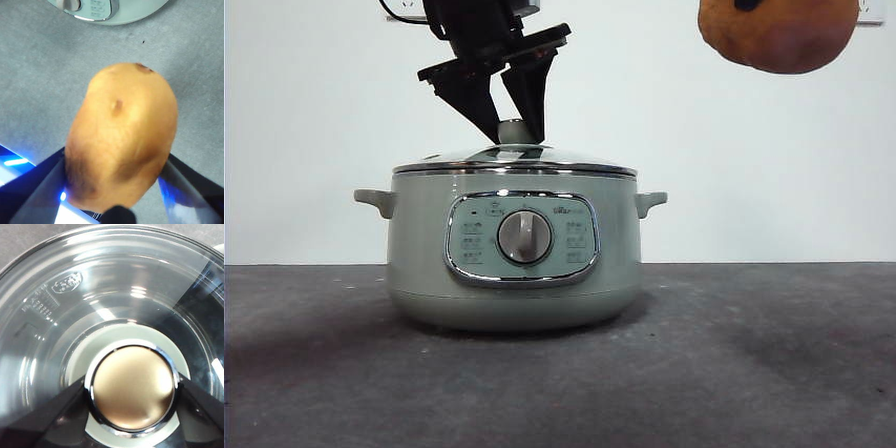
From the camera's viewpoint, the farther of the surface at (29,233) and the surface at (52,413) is the surface at (29,233).
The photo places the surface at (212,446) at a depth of 4.2 inches.
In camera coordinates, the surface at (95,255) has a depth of 7.2 inches.
